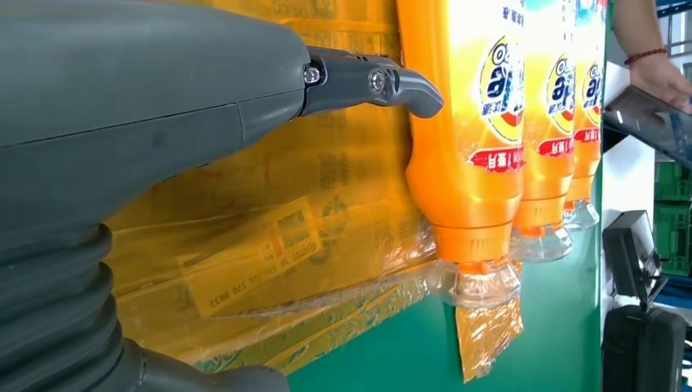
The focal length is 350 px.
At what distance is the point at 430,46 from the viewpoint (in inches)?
7.80

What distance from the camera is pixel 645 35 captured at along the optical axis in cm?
70.6

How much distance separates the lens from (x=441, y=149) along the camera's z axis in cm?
21.1

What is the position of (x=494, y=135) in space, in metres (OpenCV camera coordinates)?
(0.086, -0.037, 0.208)

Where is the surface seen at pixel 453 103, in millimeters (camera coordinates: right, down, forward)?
(60, -55, 201)

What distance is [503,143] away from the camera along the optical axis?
213 mm

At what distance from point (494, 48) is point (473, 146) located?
0.06 meters

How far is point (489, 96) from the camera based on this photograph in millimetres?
202

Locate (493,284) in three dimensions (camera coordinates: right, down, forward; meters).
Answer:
(0.097, 0.058, 0.236)

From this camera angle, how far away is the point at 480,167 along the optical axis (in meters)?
0.21

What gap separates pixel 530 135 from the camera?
0.888 feet

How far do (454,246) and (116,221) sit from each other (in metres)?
0.19

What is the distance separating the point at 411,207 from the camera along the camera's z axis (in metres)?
0.27

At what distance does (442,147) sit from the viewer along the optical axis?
21.1cm
